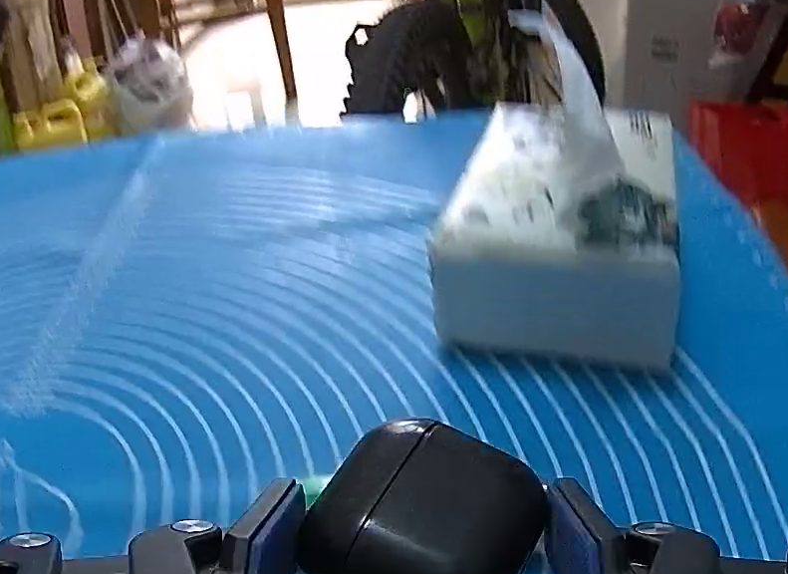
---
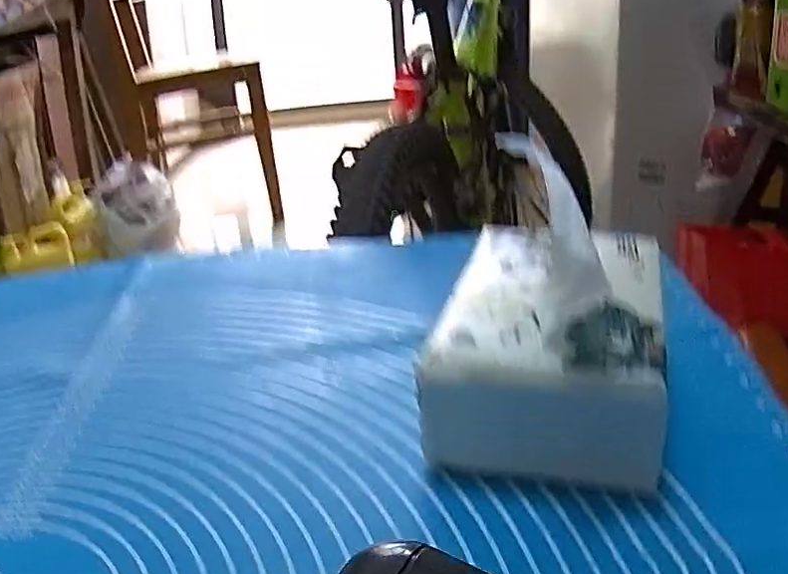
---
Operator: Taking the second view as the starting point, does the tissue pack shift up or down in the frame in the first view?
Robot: Up.
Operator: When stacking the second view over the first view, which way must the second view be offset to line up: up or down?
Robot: Up.
